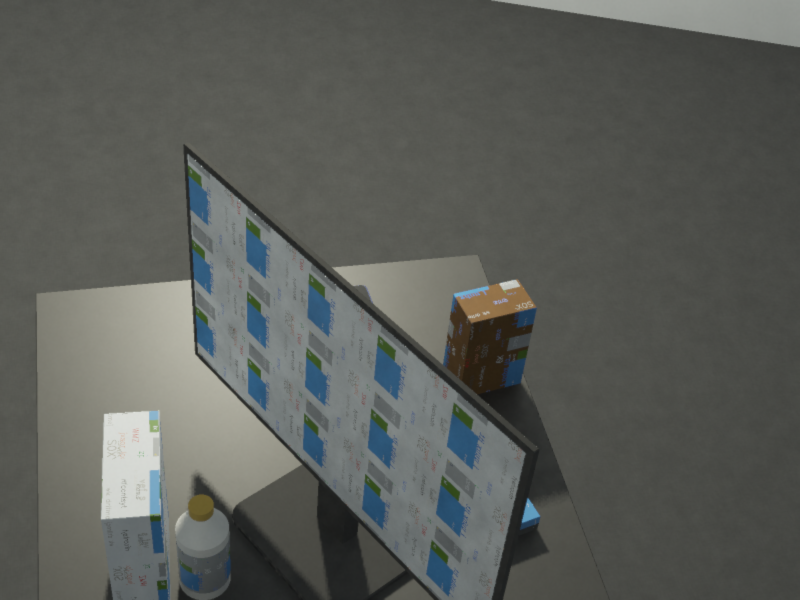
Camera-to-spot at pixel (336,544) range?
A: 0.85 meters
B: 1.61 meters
B
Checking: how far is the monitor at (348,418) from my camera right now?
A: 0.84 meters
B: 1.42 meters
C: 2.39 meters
B
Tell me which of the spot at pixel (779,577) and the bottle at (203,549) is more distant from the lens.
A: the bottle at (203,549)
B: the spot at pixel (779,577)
B
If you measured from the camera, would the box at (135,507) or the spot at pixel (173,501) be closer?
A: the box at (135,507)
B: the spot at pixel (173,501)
A
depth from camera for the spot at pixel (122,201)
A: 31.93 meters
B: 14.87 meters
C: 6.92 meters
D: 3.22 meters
D
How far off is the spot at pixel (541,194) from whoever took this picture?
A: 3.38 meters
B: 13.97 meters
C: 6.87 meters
A
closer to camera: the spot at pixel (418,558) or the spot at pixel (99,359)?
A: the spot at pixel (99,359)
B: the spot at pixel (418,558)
B
